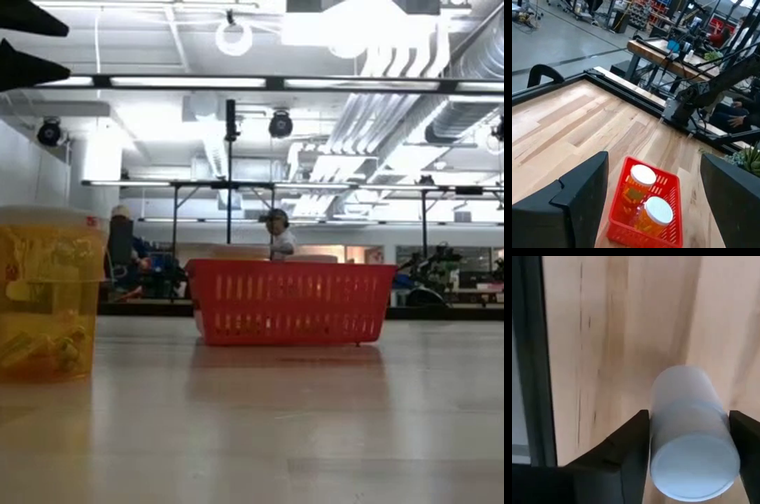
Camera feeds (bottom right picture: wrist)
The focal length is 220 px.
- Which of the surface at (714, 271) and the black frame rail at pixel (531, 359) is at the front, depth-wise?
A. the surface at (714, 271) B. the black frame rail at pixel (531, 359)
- A.
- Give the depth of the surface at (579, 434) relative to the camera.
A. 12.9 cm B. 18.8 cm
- B.
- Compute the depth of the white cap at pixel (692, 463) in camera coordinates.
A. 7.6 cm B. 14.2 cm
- A.
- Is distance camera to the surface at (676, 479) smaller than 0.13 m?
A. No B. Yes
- B.
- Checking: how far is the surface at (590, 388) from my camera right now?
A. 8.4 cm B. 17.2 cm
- B.
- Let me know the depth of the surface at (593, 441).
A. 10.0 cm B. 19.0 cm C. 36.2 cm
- B.
